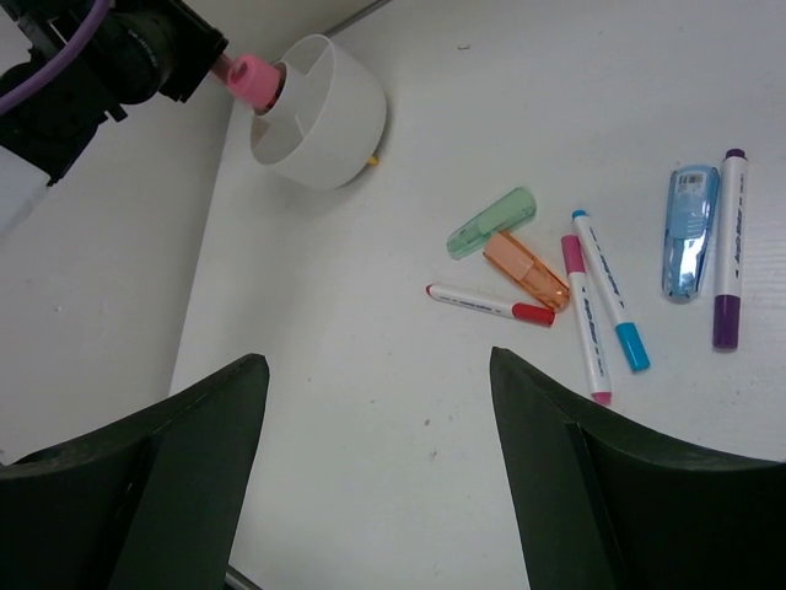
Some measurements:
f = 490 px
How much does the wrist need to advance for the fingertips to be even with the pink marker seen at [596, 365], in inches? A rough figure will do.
4
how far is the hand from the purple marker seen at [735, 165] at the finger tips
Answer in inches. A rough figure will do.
11
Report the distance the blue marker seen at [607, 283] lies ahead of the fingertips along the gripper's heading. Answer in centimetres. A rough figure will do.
14
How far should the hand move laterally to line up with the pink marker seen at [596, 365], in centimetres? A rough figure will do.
right by 14
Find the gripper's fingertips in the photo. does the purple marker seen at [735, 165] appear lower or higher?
higher
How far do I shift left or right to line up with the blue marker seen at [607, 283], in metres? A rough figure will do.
right by 0.15
